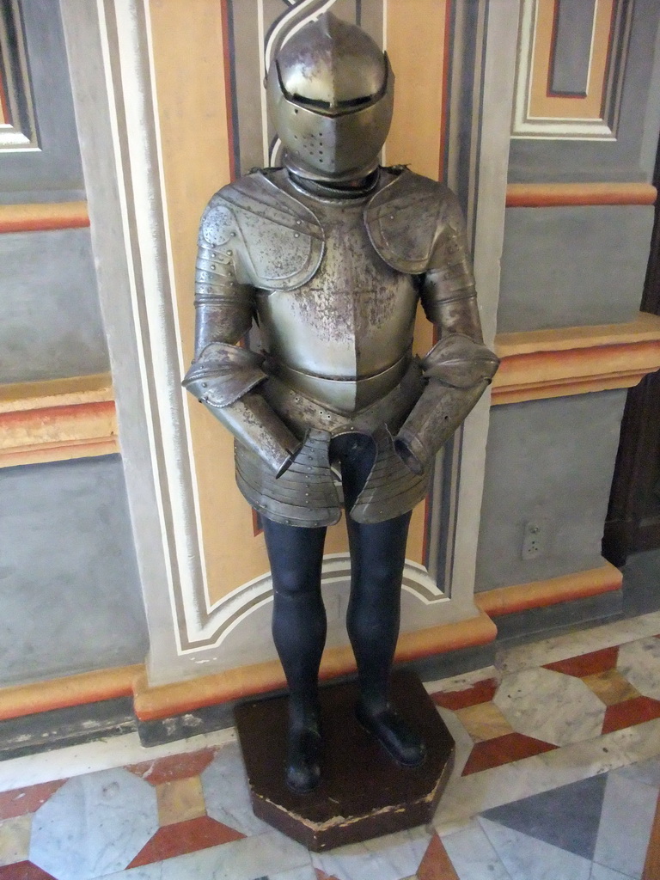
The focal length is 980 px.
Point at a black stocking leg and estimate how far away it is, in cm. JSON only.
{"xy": [377, 616], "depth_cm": 237.6}
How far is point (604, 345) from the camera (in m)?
2.79
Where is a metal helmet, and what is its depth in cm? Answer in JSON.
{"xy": [330, 100], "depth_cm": 191.7}
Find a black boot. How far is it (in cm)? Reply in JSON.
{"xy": [303, 759], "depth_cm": 241.1}
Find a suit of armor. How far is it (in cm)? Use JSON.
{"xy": [337, 367], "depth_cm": 209.5}
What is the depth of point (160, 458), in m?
2.49
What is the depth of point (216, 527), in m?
2.61
